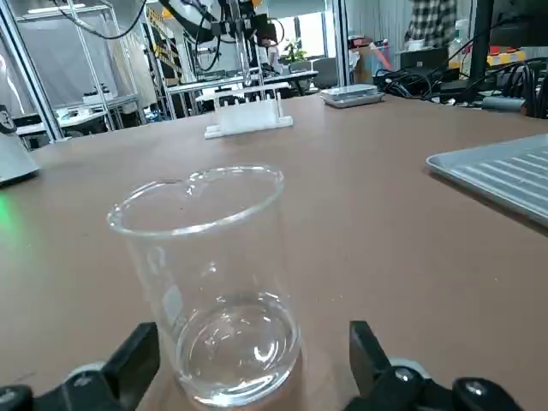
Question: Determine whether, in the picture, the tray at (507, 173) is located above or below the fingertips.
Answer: above

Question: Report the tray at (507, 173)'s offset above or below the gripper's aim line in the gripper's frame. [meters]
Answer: up 0.067

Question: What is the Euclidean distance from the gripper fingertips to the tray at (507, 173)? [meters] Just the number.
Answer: 0.335

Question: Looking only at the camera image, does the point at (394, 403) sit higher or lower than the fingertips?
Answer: lower

